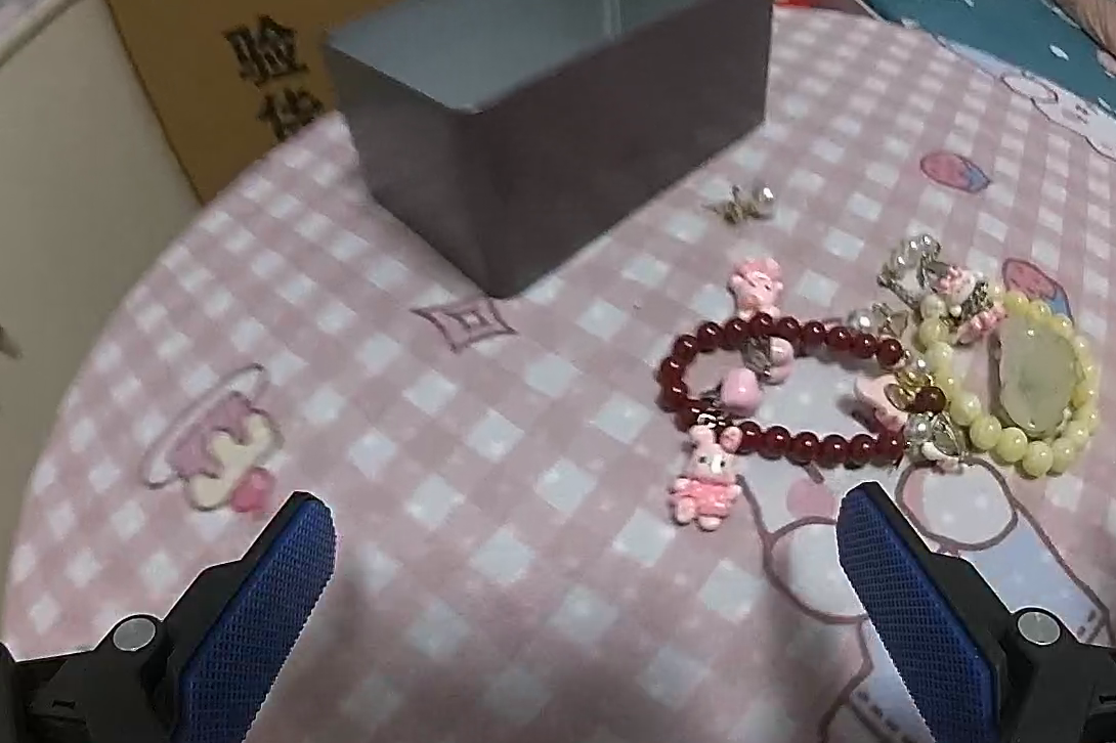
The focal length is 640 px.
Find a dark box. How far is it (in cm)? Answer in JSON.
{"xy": [529, 98], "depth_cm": 15.6}
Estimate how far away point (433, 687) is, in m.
0.125
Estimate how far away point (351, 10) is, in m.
0.716
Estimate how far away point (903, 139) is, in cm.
24.0
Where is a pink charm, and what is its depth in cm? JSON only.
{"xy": [700, 495], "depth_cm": 14.8}
